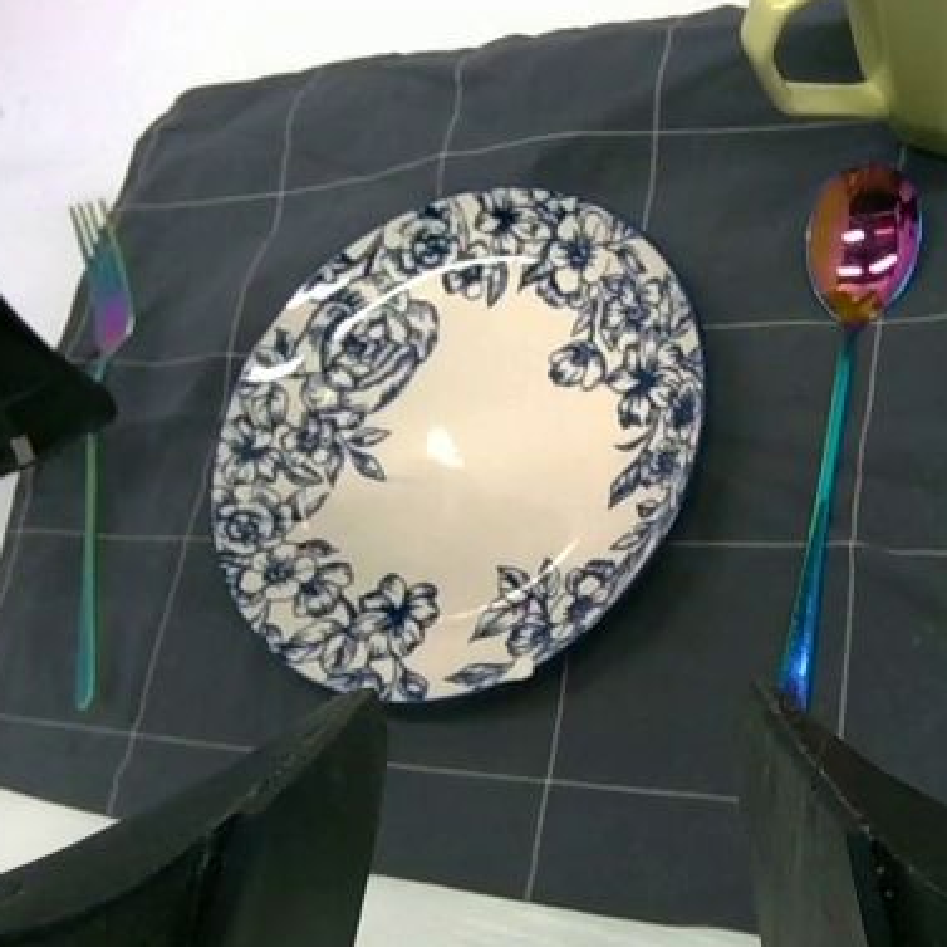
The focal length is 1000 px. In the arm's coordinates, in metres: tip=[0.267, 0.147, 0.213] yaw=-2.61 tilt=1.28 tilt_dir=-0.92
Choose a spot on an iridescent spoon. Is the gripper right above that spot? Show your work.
Iridescent spoon: at (865, 234)
Going straight down, the gripper lands at: (797, 848)
Gap right in the picture ≈ 0.047 m
Gap up in the picture ≈ 0.200 m
Picture right, in the arm's axes = (cos(yaw), sin(yaw)) = (cos(-2.61), sin(-2.61)) = (-0.862, -0.507)
Picture up, in the arm's axes = (-sin(yaw), cos(yaw)) = (0.507, -0.862)
Move = gap right × picture right + gap up × picture up = 0.047 × (-0.862, -0.507) + 0.200 × (0.507, -0.862) = (0.061, -0.196) m
Target = tip + move = (0.267, 0.147) + (0.061, -0.196) = (0.328, -0.049) m
Length of the move = √(0.061² + (-0.196)²) = 0.205 m
Lined up (within 0.02 m)? 0.205 ≥ 0.02, so no
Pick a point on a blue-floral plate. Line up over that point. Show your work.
Blue-floral plate: at (463, 433)
Going straight down, the gripper lands at: (797, 848)
Gap right in the picture ≈ -0.116 m
Gap up in the picture ≈ 0.164 m
Picture right, in the arm's axes = (cos(yaw), sin(yaw)) = (cos(-2.61), sin(-2.61)) = (-0.862, -0.507)
Picture up, in the arm's axes = (-sin(yaw), cos(yaw)) = (0.507, -0.862)
Move = gap right × picture right + gap up × picture up = -0.116 × (-0.862, -0.507) + 0.164 × (0.507, -0.862) = (0.183, -0.083) m
Target = tip + move = (0.267, 0.147) + (0.183, -0.083) = (0.450, 0.064) m
Length of the move = √(0.183² + (-0.083)²) = 0.201 m
Lined up before the move (within 0.02 m)? 0.201 ≥ 0.02, so no
